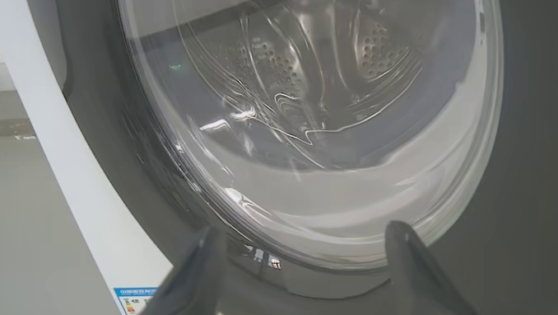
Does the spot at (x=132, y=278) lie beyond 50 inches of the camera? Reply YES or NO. NO
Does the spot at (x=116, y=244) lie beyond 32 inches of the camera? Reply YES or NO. NO
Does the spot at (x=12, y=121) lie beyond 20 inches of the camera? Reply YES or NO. YES
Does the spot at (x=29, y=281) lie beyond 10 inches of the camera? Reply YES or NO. YES
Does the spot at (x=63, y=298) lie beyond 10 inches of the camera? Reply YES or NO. YES
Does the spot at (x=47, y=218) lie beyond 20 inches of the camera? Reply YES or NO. YES
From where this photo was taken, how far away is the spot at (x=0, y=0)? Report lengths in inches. 14.7 inches
